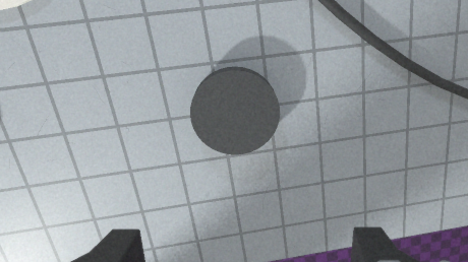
[request] how far ahead of the gripper tips is the cap at pixel (234, 111) along its axis
Use meters.
[reply] 0.111
[request] how far ahead of the gripper tips is the spot at (462, 178) along its axis
Use meters.
[reply] 0.145
[request] left or right of the gripper, the cap at pixel (234, 111)?
[reply] left
[request] My hand camera: how far up or down to the cap at pixel (234, 111) from my aim? Use meters. Use signs: + is down.
[reply] -0.013
[request] Tell me the sideways offset of the spot at (462, 178) relative to the end effector. Use meters. Use signs: + is right.
[reply] +0.159
